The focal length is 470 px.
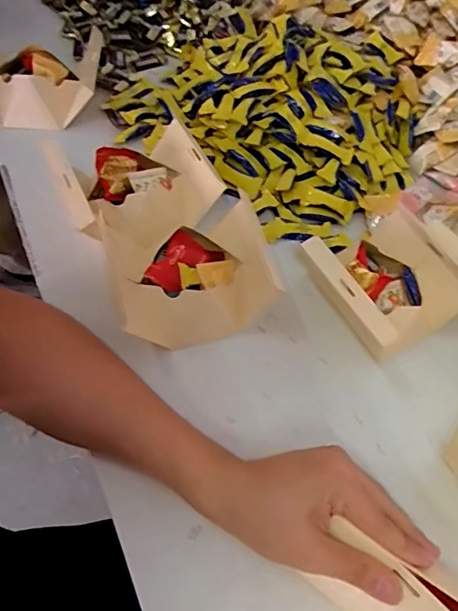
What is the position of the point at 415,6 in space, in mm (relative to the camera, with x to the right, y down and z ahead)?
(276, -442, 695)

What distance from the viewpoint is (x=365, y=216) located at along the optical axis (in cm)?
56.9

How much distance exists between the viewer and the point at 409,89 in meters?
0.645

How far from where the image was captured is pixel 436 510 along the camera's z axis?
40.1 centimetres

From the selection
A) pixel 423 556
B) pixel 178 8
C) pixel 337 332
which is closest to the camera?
pixel 423 556

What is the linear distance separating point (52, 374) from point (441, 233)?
0.402m

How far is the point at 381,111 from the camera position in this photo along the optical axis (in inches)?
24.97

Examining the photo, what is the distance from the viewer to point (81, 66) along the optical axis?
61.2 centimetres

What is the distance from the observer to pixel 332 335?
0.484 meters

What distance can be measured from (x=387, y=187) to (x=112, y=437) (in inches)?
17.77

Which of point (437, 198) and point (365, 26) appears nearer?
point (437, 198)

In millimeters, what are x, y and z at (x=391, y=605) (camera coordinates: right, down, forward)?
(112, 208, 325)

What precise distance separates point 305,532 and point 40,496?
86.9 cm

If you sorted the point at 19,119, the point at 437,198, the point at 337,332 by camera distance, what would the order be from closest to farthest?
the point at 337,332 < the point at 437,198 < the point at 19,119

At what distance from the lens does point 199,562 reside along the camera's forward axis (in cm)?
36.7

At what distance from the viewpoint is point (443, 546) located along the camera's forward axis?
1.267 feet

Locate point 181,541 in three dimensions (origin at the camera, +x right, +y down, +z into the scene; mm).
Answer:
(-37, 187, 371)

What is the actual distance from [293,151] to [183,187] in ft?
0.522

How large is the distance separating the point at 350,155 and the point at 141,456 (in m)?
0.435

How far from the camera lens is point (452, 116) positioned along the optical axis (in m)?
0.619

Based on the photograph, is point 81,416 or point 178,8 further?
point 178,8

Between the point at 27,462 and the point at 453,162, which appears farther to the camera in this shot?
the point at 27,462

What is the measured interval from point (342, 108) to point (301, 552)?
0.519 metres
